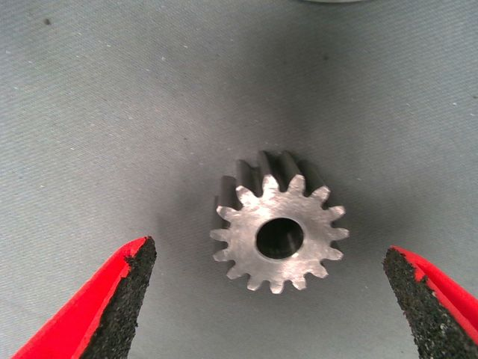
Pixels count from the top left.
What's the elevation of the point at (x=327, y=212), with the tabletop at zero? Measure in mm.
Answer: Approximately 24 millimetres
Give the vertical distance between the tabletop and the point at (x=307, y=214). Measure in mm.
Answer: Approximately 24 millimetres
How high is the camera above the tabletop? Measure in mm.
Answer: Approximately 98 millimetres
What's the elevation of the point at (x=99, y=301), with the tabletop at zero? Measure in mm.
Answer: Approximately 45 millimetres
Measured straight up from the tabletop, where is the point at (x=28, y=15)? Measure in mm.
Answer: Approximately 0 millimetres
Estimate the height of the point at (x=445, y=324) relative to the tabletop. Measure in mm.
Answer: Approximately 48 millimetres
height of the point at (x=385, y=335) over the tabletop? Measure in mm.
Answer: Approximately 0 millimetres
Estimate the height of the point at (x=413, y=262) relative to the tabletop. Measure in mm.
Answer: Approximately 29 millimetres
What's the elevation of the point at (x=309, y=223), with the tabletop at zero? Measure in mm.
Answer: Approximately 24 millimetres
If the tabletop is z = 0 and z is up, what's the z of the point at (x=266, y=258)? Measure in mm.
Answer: Approximately 24 millimetres
